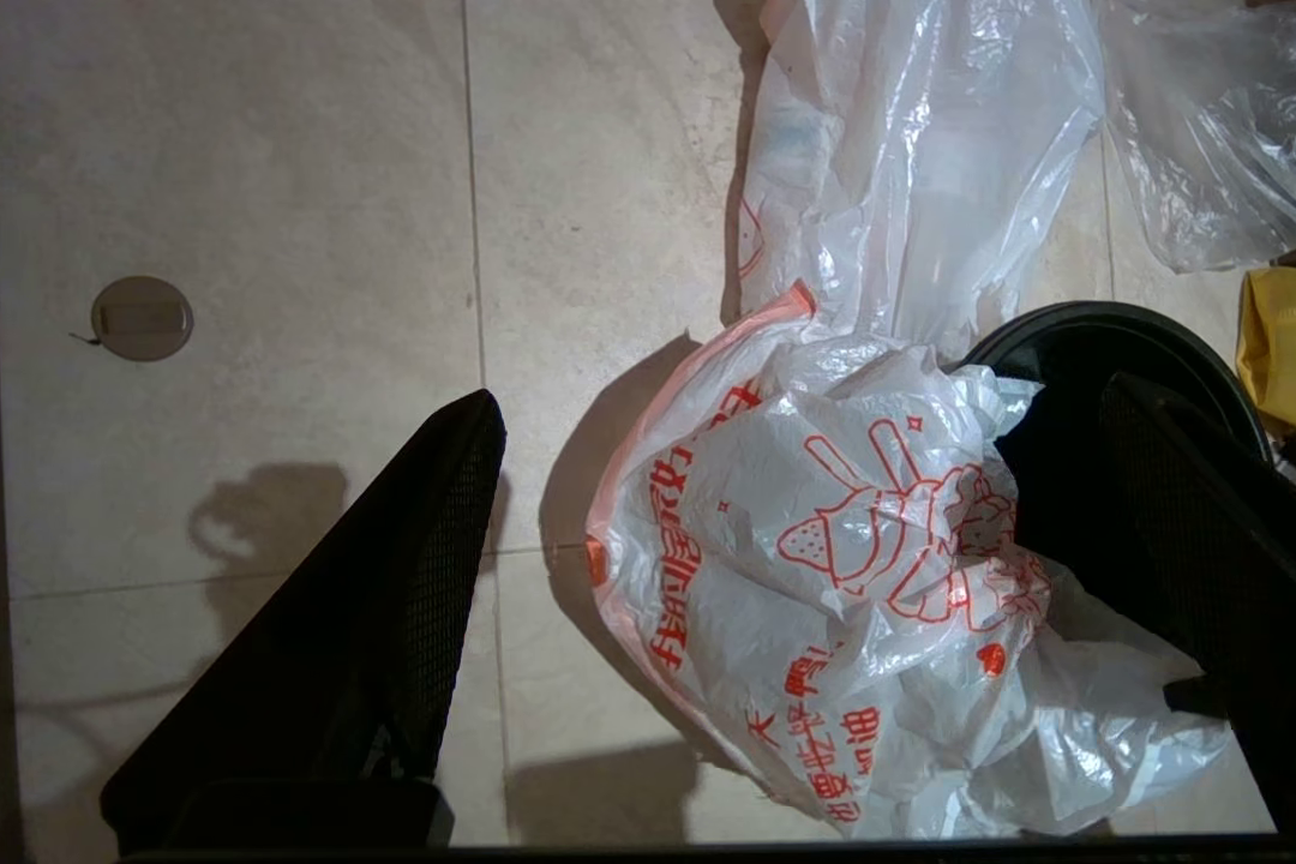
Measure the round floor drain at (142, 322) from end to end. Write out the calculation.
True size ~ 5.8 cm
Edges: (142, 276), (142, 360)
Size in the image = 360 - 276 = 84 px
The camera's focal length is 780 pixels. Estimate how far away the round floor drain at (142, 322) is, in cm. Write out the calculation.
Distance = focal length * true size / size in the image = 780 * 5.8 / 84 = 53.9 cm
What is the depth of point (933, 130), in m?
0.611
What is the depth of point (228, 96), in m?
0.550
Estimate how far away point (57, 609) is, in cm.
50.7
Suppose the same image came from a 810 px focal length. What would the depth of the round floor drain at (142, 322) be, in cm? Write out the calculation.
Distance = focal length * true size / size in the image = 810 * 5.8 / 84 = 55.9 cm
